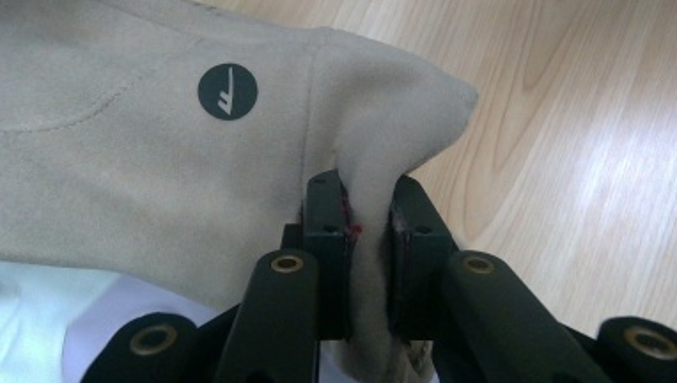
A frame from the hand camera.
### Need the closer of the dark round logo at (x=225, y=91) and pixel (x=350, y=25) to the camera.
dark round logo at (x=225, y=91)

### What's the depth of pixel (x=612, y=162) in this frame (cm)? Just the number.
19.6

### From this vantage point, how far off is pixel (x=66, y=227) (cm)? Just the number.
11.1

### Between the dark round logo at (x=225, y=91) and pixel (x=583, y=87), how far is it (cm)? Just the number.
18.8

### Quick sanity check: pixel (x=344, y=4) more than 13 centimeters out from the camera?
Yes.

